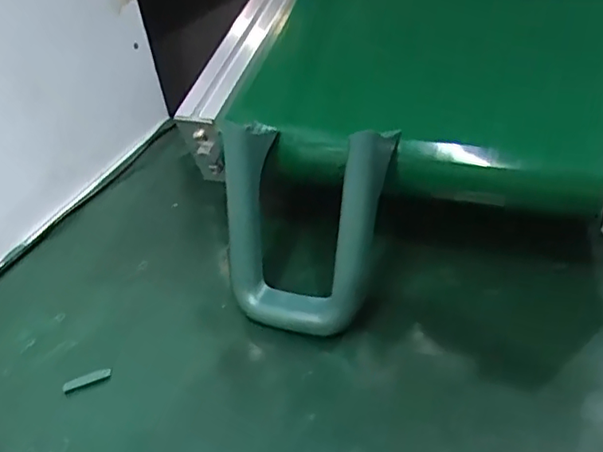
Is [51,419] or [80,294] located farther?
[80,294]

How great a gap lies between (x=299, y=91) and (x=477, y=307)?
3.418ft

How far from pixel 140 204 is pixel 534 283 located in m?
0.40

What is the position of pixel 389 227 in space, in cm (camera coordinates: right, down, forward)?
(7.3, 0.2, 49.4)

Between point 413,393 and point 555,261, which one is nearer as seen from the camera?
point 413,393

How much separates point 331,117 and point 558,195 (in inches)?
43.87

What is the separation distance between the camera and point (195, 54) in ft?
3.46

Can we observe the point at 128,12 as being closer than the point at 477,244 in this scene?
No

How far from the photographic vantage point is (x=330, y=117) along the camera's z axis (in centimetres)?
150.7

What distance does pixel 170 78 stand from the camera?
1113 mm

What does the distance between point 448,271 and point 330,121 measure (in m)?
1.09

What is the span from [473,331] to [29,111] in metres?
0.56

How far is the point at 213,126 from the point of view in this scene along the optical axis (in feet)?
1.64

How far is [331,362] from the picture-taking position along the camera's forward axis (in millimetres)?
445

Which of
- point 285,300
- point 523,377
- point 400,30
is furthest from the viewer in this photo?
point 400,30

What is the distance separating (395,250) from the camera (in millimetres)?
476

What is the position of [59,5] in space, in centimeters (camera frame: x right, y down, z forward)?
(-26.6, -24.2, 65.0)

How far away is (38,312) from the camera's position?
51.3cm

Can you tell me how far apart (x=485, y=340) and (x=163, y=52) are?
854mm

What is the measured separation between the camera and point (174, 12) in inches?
39.70

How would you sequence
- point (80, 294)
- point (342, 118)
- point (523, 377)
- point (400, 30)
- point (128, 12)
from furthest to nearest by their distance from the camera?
point (342, 118) > point (400, 30) > point (128, 12) > point (80, 294) > point (523, 377)

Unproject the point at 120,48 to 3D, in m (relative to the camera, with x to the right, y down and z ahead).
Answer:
(-0.214, -0.211, 0.701)

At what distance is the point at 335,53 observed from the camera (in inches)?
48.99
